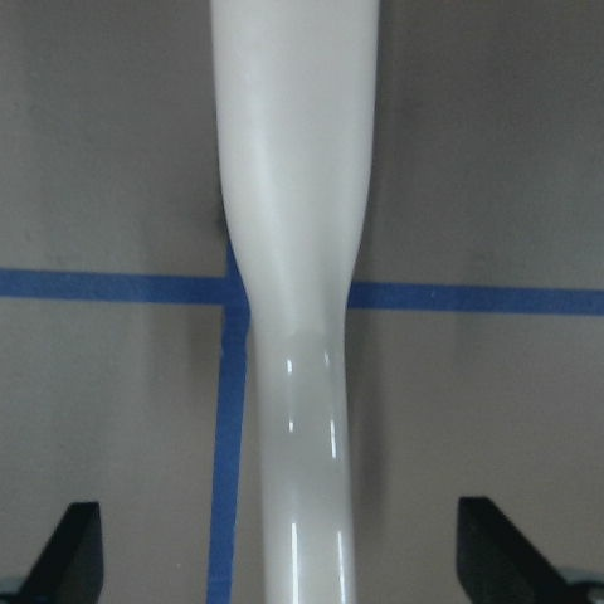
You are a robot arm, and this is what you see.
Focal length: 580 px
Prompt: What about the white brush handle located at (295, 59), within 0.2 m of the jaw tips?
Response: Yes.

